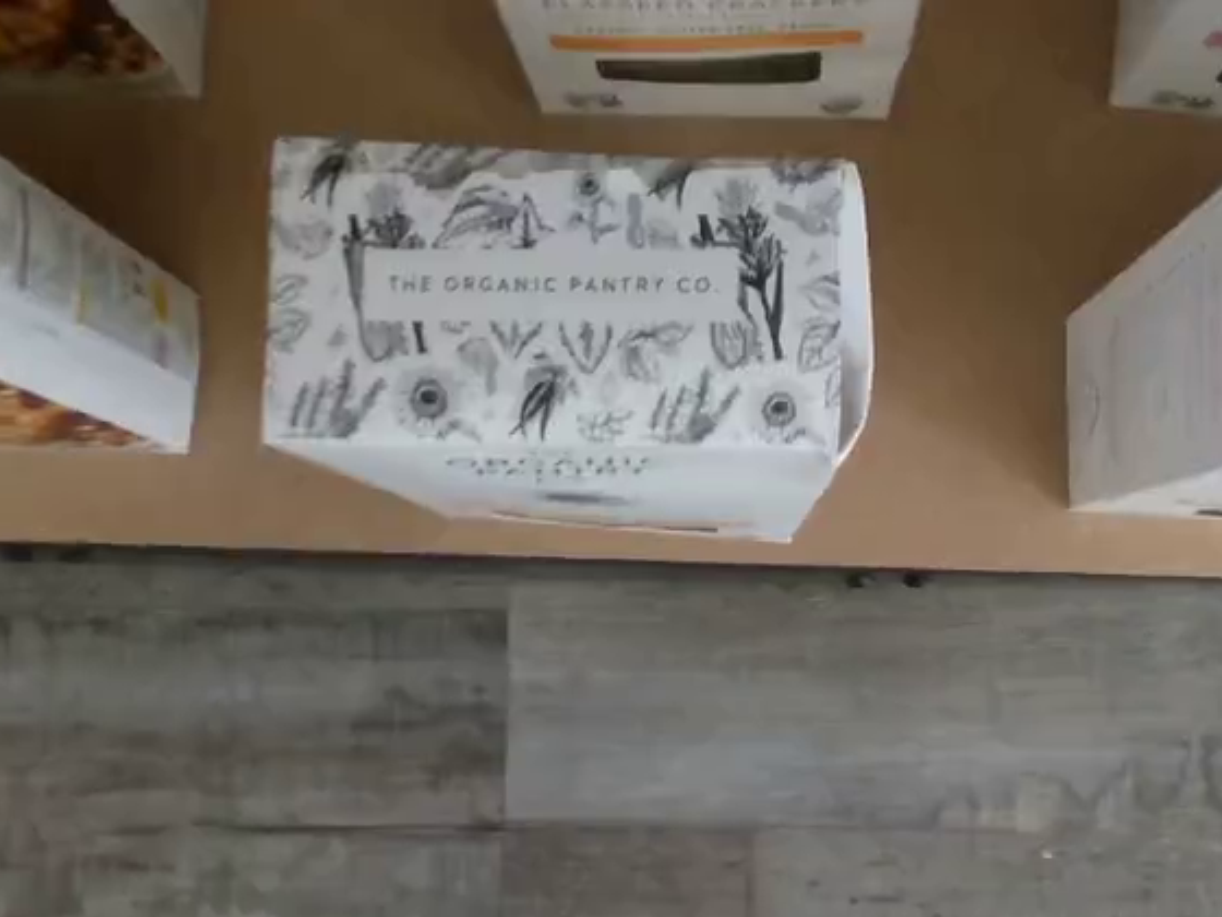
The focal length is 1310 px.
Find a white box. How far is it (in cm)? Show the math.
Position in the image: (520, 337)
Opposite edges: (271, 328), (871, 353)
Span in the image = sqrt((871 - 271)^2 + (353 - 328)^2) = 601 px
Real span: about 12.2 cm
Distance = focal length * real span / span in the image = 1310 * 12.2 / 601 = 26.6 cm
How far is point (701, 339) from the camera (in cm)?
25.8
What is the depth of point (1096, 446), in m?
0.40
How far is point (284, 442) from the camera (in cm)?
27.1
